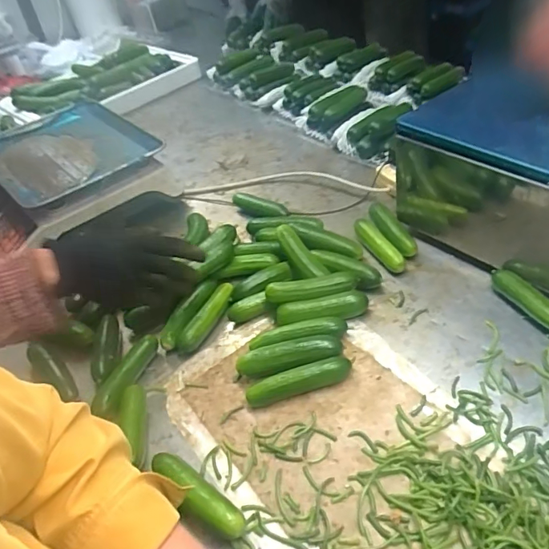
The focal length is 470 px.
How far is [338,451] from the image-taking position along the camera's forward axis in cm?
47.0

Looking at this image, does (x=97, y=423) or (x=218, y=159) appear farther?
(x=218, y=159)

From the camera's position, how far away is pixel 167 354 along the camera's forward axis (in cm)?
62.1

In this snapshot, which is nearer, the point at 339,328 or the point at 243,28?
the point at 339,328

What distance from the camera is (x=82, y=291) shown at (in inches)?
22.62

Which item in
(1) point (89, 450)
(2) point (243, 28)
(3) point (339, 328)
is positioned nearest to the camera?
(1) point (89, 450)

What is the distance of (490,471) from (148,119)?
1126 millimetres

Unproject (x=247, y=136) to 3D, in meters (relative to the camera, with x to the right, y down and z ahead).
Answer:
(-0.054, -0.294, 1.051)

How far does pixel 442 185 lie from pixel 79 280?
0.580 m

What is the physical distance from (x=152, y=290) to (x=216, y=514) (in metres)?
0.274

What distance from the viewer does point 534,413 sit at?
1.483 feet

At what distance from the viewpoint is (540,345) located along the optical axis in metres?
0.509

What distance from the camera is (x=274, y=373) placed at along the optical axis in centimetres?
53.3

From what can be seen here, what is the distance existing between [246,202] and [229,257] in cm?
17.7

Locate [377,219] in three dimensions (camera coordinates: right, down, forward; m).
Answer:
(0.154, -0.081, 0.690)

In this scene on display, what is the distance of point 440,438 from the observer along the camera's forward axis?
45.3 centimetres

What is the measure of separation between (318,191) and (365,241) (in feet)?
0.649

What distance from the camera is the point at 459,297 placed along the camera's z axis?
59.6 centimetres

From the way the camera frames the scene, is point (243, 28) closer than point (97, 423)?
No

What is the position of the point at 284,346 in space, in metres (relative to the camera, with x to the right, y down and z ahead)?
(0.014, 0.086, 0.554)

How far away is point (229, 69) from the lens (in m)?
1.325

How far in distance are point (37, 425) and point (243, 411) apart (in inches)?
9.34

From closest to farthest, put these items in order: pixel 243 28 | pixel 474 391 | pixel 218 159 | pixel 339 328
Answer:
1. pixel 474 391
2. pixel 339 328
3. pixel 218 159
4. pixel 243 28
